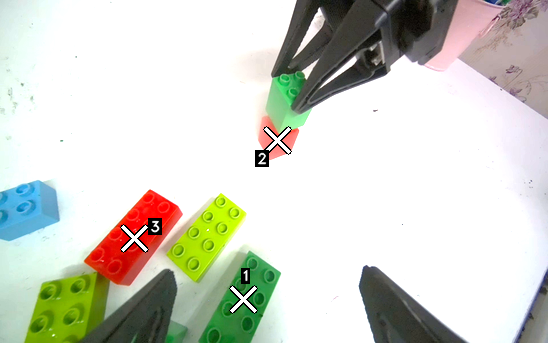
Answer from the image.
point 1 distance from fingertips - 6.7 centimetres
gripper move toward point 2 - right: 0.7 centimetres, up: 2.1 centimetres and forward: 13.3 centimetres
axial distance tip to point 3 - 4.7 centimetres
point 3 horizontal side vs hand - left
